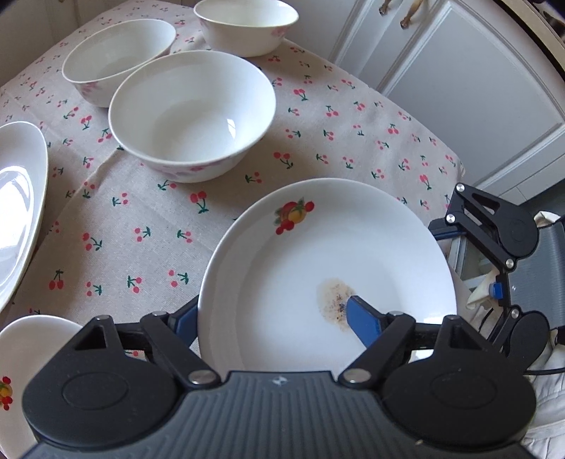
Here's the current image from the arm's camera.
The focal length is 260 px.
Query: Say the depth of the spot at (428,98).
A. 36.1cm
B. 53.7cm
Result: B
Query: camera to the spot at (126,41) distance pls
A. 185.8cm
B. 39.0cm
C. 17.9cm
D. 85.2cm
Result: C
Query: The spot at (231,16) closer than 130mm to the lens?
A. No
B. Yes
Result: A
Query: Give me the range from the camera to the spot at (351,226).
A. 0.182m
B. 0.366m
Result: A
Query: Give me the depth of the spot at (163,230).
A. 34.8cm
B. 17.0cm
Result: B
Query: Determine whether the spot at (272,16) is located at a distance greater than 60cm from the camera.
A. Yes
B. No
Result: B
